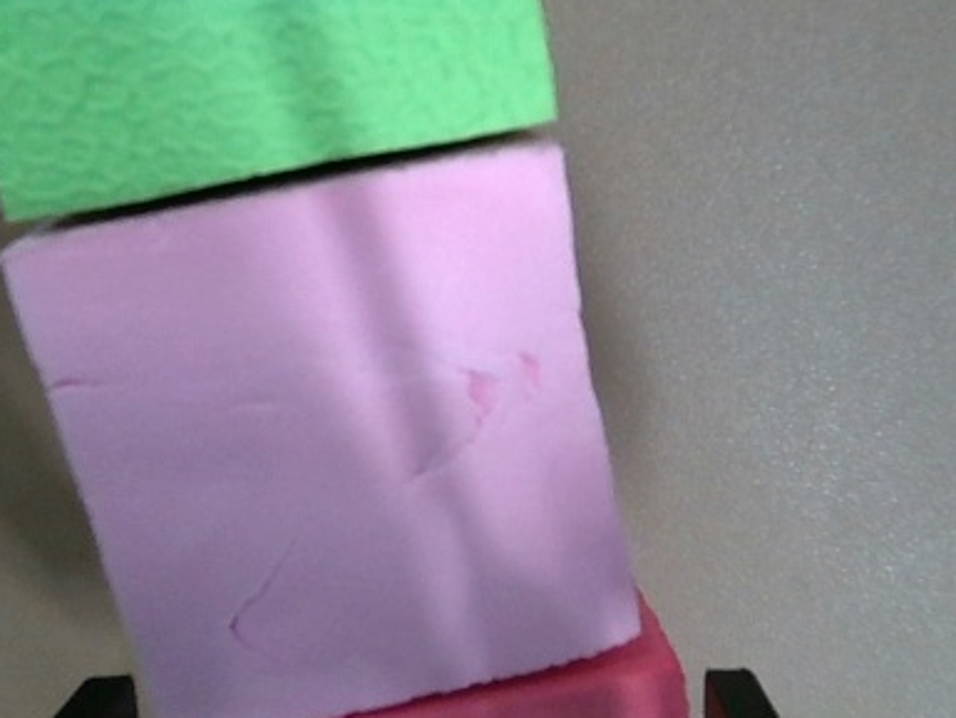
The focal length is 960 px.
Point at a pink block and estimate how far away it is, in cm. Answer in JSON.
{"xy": [319, 386], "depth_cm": 10.7}
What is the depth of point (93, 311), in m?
0.10
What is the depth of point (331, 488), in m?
0.11
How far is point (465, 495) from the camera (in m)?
0.11
